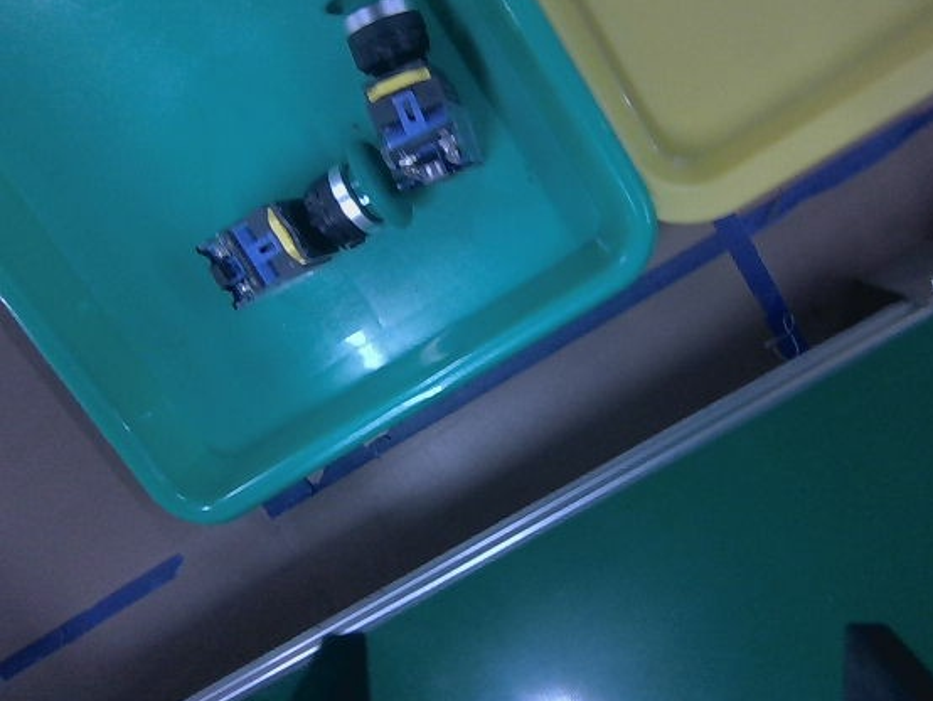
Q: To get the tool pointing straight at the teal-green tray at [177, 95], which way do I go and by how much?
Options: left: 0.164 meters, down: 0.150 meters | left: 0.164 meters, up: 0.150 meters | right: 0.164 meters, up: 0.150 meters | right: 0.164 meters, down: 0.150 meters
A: left: 0.164 meters, up: 0.150 meters
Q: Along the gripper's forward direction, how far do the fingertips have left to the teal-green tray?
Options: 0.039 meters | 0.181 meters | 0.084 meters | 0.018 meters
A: 0.181 meters
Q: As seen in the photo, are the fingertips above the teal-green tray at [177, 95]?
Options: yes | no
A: no
